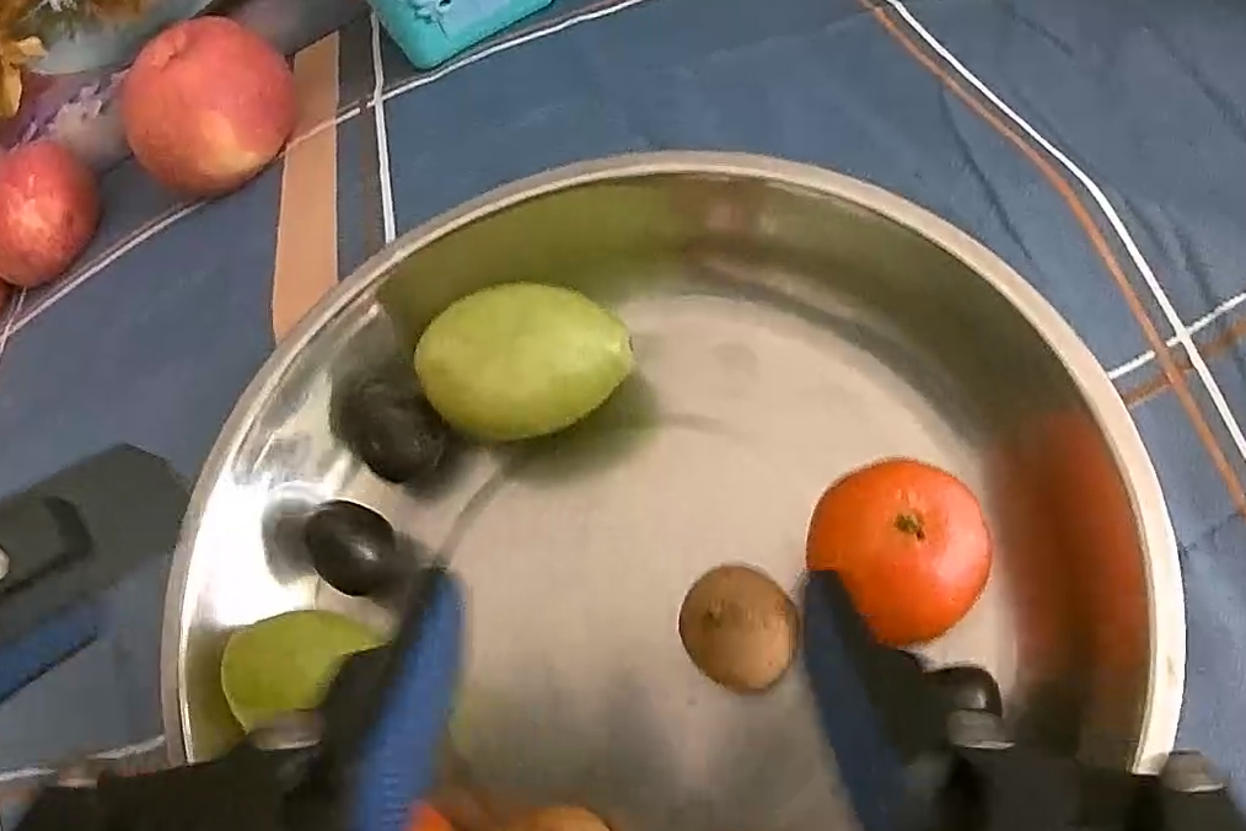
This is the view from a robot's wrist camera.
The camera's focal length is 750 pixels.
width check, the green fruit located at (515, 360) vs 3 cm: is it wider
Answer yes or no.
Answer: Yes
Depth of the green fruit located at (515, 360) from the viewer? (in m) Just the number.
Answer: 0.172
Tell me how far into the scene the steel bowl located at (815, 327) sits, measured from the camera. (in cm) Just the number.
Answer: 18.5
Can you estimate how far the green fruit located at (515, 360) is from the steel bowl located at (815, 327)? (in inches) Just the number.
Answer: 2.9
